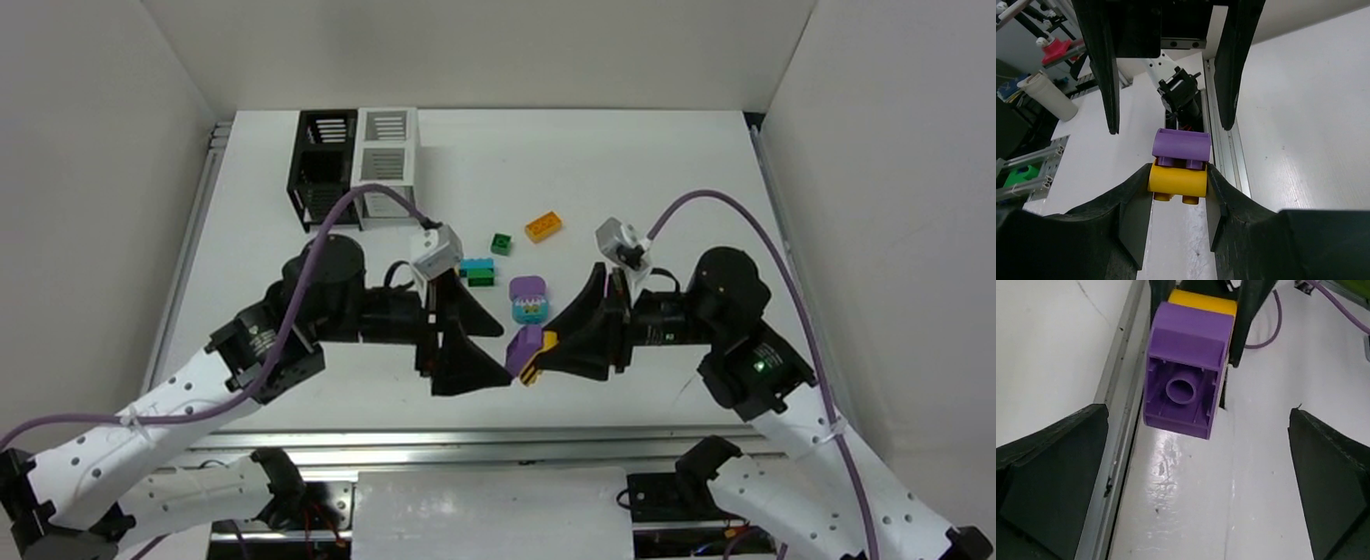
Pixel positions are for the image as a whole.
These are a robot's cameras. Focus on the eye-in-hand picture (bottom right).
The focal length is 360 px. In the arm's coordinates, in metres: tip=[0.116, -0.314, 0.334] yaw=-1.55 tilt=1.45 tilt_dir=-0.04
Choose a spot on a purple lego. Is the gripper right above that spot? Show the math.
Purple lego: pixel (1183, 386)
Where the gripper would land: (1184, 425)
Error right in the image ≈ -0.006 m
Error up in the image ≈ 0.015 m
Image right, in the arm's axes = (cos(yaw), sin(yaw)) = (cos(-1.55), sin(-1.55)) = (0.021, -1.000)
Image up, in the arm's axes = (-sin(yaw), cos(yaw)) = (1.000, 0.021)
Move = error right * image right + error up * image up = -0.006 * (0.021, -1.000) + 0.015 * (1.000, 0.021) = (0.015, 0.006) m
New position = tip + move = (0.116, -0.314) + (0.015, 0.006) = (0.131, -0.308) m
Distance to move = sqrt(0.015^2 + 0.006^2) = 0.016 m
Lined up (within 0.02 m)? 0.016 < 0.02, so yes
